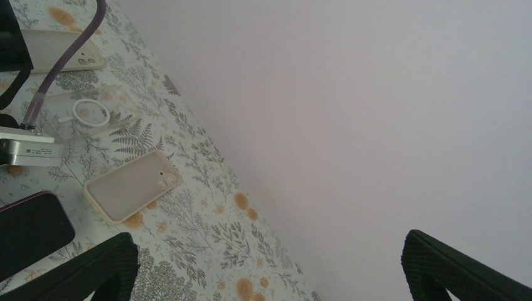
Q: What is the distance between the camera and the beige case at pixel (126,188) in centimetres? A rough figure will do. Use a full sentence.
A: The distance from the camera to the beige case at pixel (126,188) is 43 cm.
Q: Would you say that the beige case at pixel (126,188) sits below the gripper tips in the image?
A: No.
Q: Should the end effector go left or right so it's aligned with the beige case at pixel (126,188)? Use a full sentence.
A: To line up with the beige case at pixel (126,188), the gripper must shift left.
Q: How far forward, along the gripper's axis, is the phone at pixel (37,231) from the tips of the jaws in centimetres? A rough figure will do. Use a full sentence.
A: In the gripper's forward direction, the gap from the tips to the phone at pixel (37,231) measures 15 cm.
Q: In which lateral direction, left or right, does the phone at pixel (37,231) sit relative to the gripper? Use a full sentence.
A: In this image, the phone at pixel (37,231) sits on the gripper's left.
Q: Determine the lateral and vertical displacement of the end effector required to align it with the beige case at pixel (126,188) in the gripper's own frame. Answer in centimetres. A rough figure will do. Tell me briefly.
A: Go 23 cm to the left and 16 cm down.
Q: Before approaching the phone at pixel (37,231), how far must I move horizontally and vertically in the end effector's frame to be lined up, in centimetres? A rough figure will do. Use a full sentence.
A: It's 26 cm to the left and 14 cm down in the gripper's frame.
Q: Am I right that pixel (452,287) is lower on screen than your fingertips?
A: Yes.
